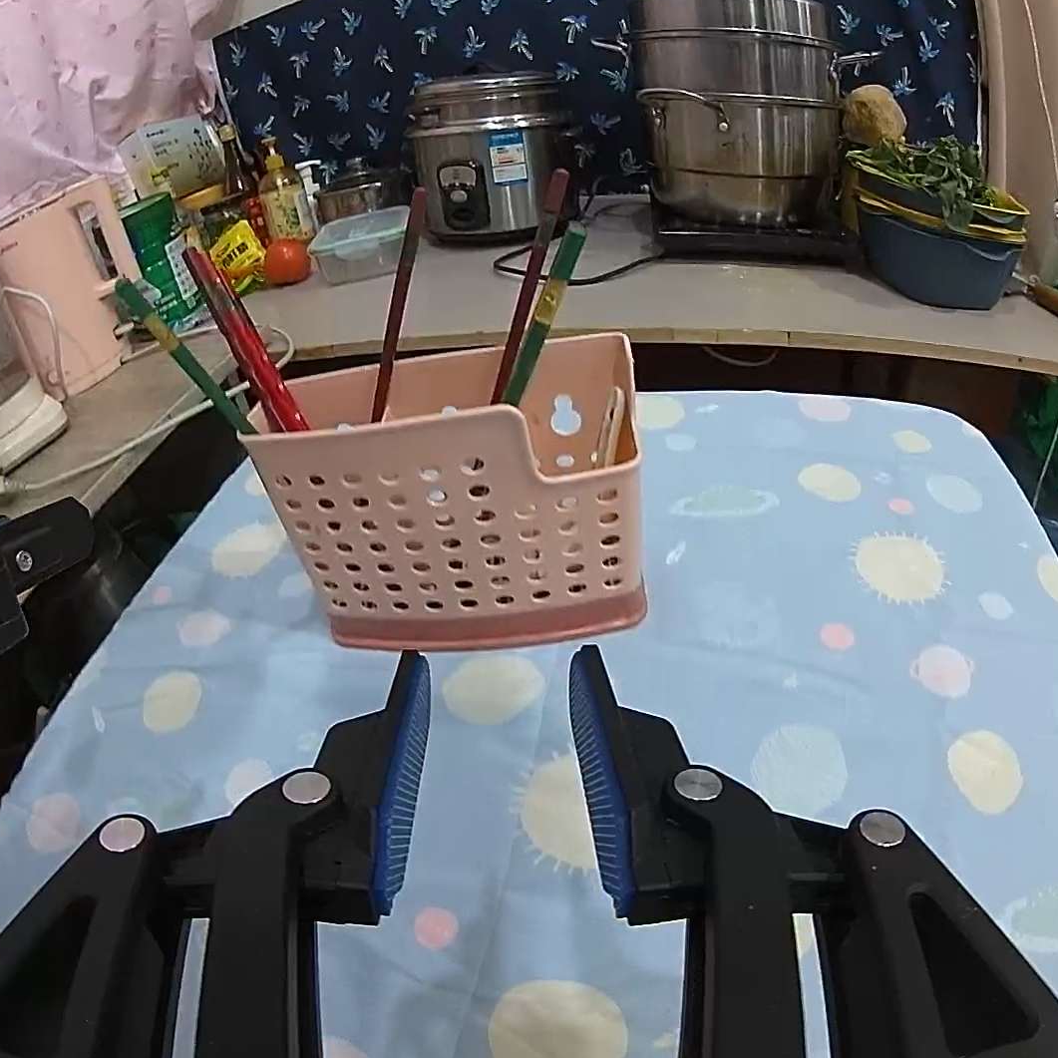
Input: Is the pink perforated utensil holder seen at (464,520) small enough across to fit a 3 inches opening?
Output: no
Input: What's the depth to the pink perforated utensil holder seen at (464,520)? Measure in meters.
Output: Depth: 0.286 meters.
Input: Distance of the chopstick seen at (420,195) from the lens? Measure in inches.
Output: 10.5 inches or so.
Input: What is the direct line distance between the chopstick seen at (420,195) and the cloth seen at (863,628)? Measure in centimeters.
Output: ~32.4 centimeters
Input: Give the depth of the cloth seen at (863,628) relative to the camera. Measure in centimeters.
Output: 29.7 centimeters or so.
